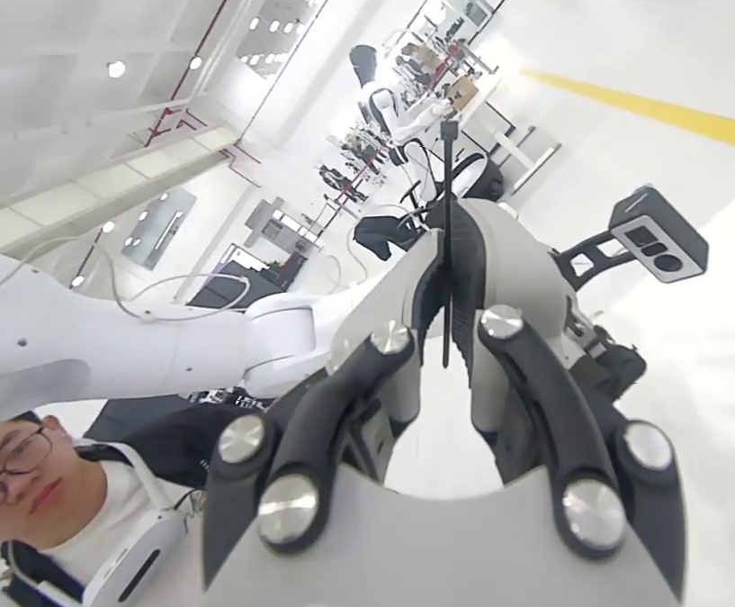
What's the distance from my viewpoint to the spot at [15, 475]?
[A] 74cm [B] 35cm
Answer: A
How far is it from the spot at [572, 468] over to the spot at [169, 195]?
[A] 398cm [B] 780cm
Answer: B
Which is nearer to the camera, would you say: the spot at [169, 195] or the spot at [572, 468]?
[A] the spot at [169, 195] [B] the spot at [572, 468]
Answer: B
At what distance from the camera does the spot at [541, 11] appear?
[A] 470cm [B] 859cm
Answer: A
Depth estimate for the spot at [578, 156], please.
[A] 303cm [B] 149cm [C] 213cm
Answer: C
I want to know how far the spot at [412, 119] is from the camera.
[A] 149cm [B] 259cm [C] 450cm [D] 86cm
Answer: B
